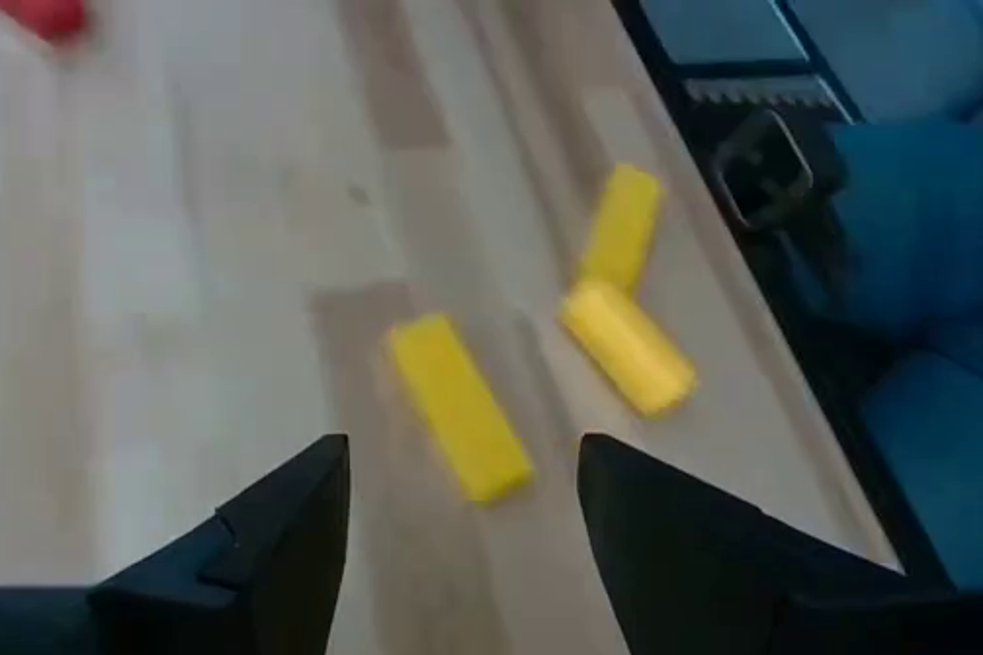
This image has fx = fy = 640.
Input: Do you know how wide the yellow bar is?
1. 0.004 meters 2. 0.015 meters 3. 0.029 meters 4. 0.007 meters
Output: 3.
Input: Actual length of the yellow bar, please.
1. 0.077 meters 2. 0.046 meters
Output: 1.
